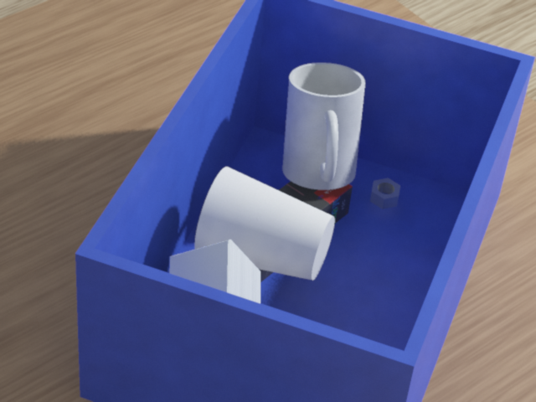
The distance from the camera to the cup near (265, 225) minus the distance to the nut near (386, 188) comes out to -0.18m.
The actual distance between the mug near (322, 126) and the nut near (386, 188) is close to 0.13m.
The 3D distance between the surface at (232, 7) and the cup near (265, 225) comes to 0.45m.
